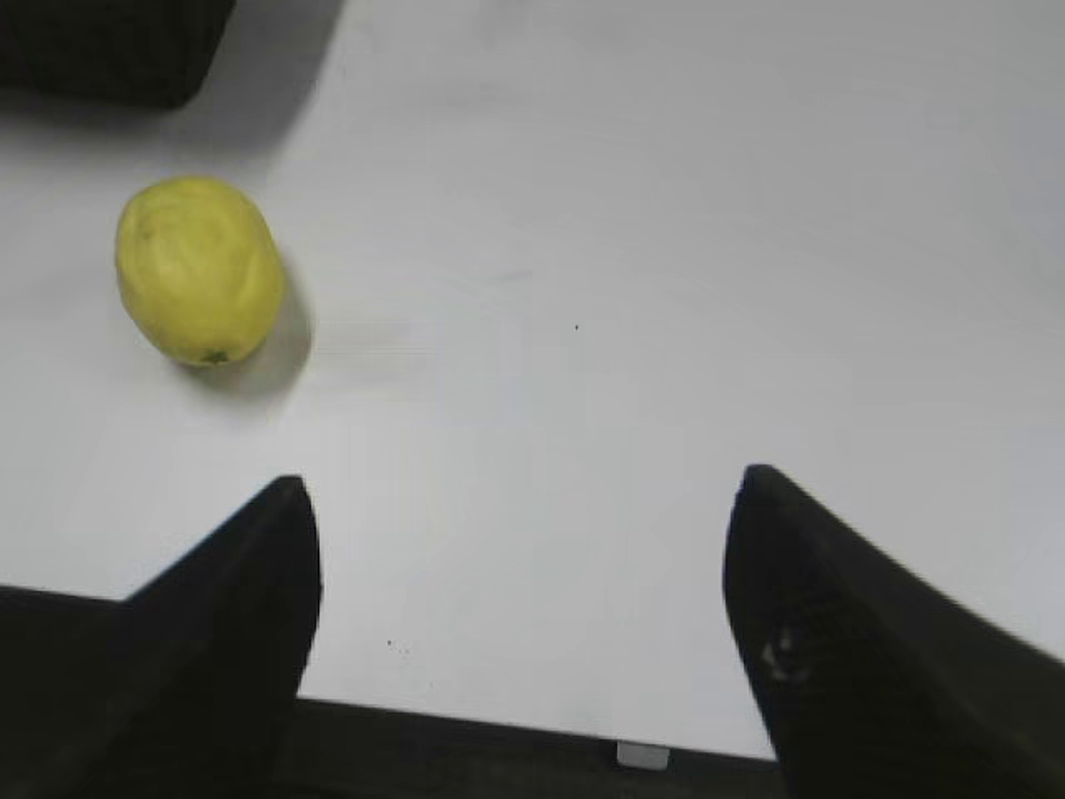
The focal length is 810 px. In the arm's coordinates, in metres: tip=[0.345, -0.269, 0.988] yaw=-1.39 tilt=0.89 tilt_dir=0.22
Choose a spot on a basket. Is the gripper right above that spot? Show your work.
Basket: pixel (100, 50)
Spot straight below the gripper: (552, 686)
Gap right in the image ≈ -0.209 m
Gap up in the image ≈ 0.287 m
Image right, in the arm's axes = (cos(yaw), sin(yaw)) = (cos(-1.39), sin(-1.39)) = (0.180, -0.984)
Image up, in the arm's axes = (-sin(yaw), cos(yaw)) = (0.984, 0.180)
Move = gap right × image right + gap up × image up = -0.209 × (0.180, -0.984) + 0.287 × (0.984, 0.180) = (0.245, 0.257) m
New position = tip + move = (0.345, -0.269) + (0.245, 0.257) = (0.590, -0.012) m
Distance to move = √(0.245² + 0.257²) = 0.355 m
Lined up (within 0.02 m)? 0.355 ≥ 0.02, so no
